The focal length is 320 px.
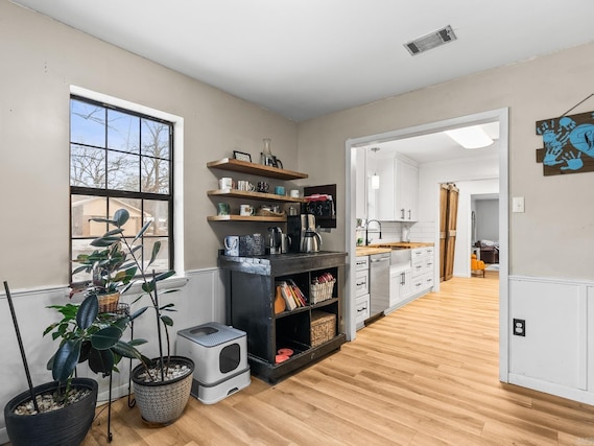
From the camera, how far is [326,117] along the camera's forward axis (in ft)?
12.3

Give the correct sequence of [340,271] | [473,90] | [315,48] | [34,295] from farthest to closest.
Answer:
[340,271] → [473,90] → [315,48] → [34,295]

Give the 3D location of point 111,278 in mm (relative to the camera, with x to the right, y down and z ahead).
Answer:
(-1174, 349, 1972)

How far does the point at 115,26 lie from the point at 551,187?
332 cm

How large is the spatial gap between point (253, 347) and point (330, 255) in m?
1.12

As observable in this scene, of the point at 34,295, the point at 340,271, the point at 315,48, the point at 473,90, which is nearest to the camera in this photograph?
the point at 34,295

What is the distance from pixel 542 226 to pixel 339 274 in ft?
5.87

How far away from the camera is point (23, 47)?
1.87 metres

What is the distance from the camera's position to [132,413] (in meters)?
2.12

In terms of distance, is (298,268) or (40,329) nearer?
(40,329)

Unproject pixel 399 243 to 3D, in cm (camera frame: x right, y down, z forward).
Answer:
(189, 39, 603)

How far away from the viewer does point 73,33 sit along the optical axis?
6.84ft

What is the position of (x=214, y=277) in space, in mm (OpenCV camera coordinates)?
(-774, 507, 2960)

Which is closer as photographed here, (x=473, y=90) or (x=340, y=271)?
(x=473, y=90)

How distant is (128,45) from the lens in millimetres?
2299

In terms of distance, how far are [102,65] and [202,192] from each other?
1190mm

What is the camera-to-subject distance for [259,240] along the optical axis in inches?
118

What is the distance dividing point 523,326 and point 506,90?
1900 mm

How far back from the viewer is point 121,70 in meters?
2.34

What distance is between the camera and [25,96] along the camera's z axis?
188cm

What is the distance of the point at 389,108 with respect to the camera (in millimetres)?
3290

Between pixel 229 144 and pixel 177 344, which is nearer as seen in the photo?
pixel 177 344

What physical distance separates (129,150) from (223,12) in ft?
4.13
